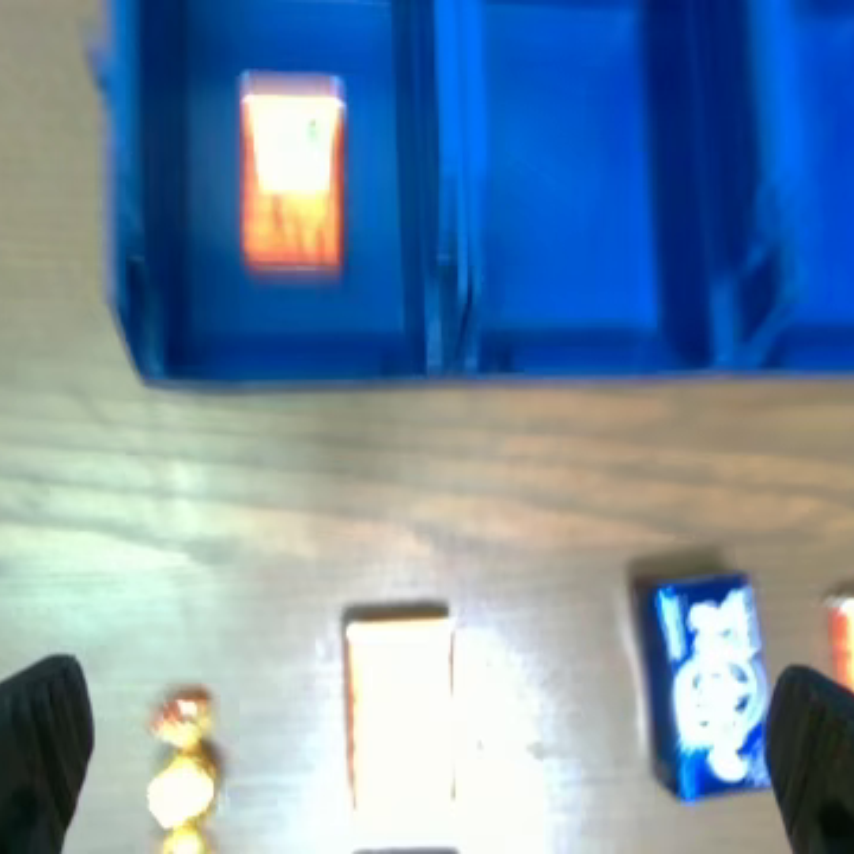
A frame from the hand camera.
How far from the tips of my gripper is the blue three-compartment tray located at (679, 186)?
A: 0.083 meters
B: 0.142 meters
C: 0.242 meters
Answer: C
